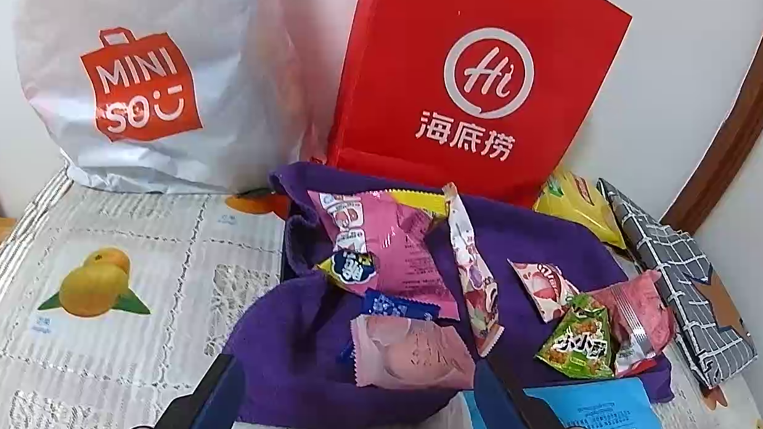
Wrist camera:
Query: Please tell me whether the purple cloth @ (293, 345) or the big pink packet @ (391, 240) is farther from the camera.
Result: The big pink packet
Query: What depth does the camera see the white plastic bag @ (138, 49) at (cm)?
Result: Approx. 20cm
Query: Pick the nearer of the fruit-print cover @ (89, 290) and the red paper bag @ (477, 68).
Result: The fruit-print cover
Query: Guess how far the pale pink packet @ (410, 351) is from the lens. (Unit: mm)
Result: Approx. 201mm
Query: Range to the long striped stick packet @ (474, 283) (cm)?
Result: Approx. 25cm
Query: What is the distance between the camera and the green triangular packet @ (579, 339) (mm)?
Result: Approx. 250mm
